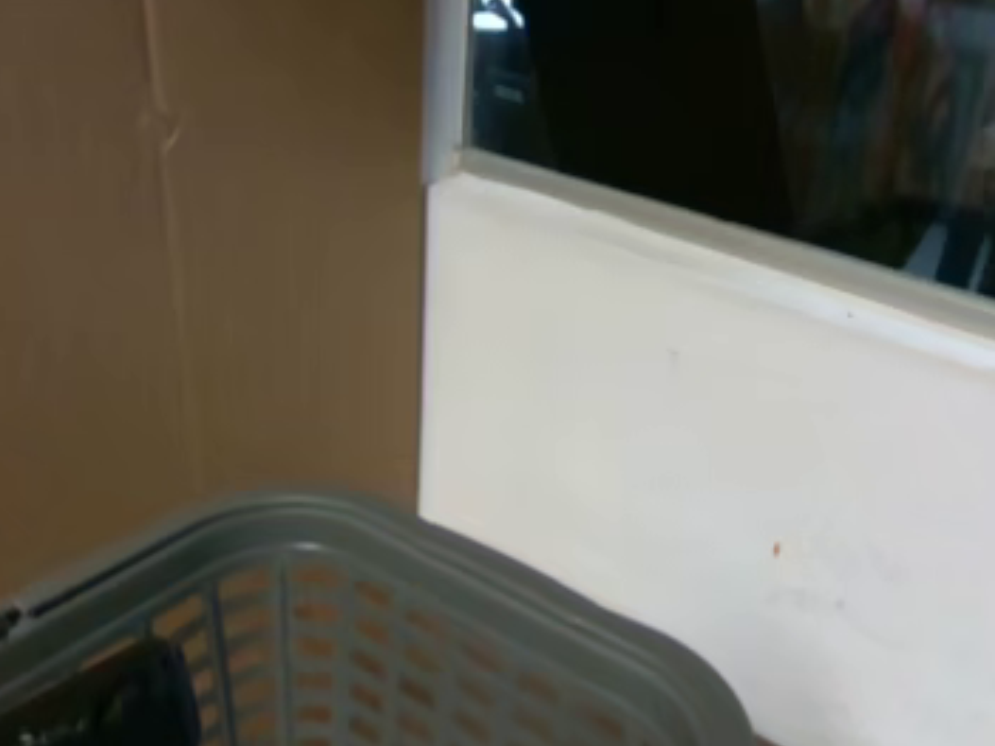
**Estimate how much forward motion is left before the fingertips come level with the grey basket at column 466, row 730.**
Approx. 10.6 inches.

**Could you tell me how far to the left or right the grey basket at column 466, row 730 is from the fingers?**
Left 3.2 inches.

